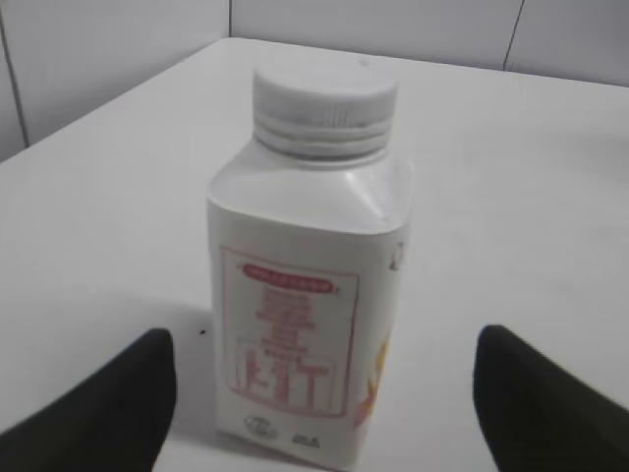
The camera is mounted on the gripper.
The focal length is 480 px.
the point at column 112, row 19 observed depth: 47.2 centimetres.
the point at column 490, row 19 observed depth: 67.4 centimetres.
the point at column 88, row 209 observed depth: 29.3 centimetres.
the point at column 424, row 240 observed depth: 30.1 centimetres.
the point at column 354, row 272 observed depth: 12.4 centimetres.
